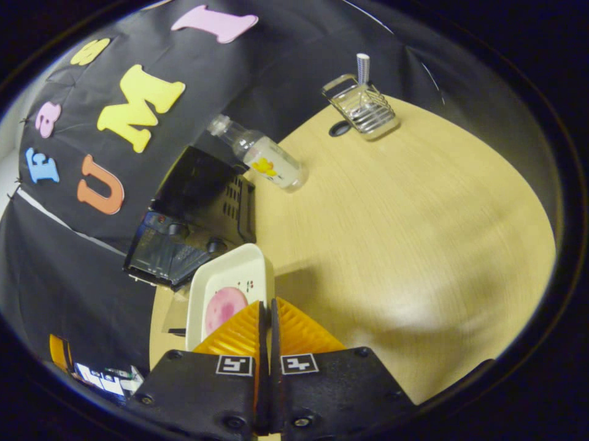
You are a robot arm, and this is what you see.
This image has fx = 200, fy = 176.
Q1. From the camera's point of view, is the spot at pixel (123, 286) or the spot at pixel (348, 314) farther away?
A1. The spot at pixel (123, 286)

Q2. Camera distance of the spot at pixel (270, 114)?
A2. 528 mm

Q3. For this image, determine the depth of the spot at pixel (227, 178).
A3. 400 mm

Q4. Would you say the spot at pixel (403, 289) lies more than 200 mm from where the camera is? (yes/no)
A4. No

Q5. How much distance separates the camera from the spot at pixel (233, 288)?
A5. 188 mm

